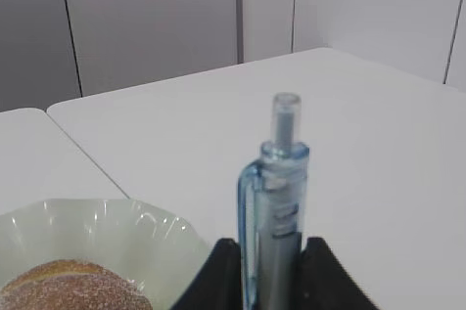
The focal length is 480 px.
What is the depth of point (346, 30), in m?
1.005
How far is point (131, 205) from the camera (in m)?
0.412
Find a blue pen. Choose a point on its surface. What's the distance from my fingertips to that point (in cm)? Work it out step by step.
Where the fingertips would meet: at (267, 252), depth ~ 12.1 cm
Blue pen: at (273, 184), depth ~ 10.0 cm
Ahead = object depth - fingertip depth = 10.0 - 12.1 = -2.1 cm
Right of the fingertips ~ 0.1 cm
Down from the fingertips ~ -1.9 cm
Distance = sqrt(ahead**2 + right**2 + down**2) = sqrt((-2.1)**2 + 0.1**2 + (-1.9)**2) = 2.8 cm
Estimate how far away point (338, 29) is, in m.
1.021
